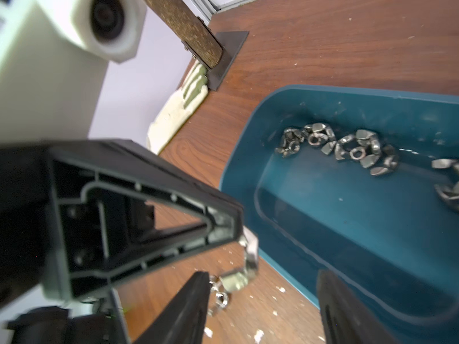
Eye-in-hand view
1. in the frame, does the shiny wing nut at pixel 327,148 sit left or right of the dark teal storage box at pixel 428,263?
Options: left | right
left
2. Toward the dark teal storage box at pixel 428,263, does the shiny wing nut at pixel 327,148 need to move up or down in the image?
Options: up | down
down
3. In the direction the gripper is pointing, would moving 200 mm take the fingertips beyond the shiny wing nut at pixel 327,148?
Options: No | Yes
Yes
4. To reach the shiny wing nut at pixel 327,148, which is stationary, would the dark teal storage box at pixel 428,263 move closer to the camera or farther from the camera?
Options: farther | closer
farther
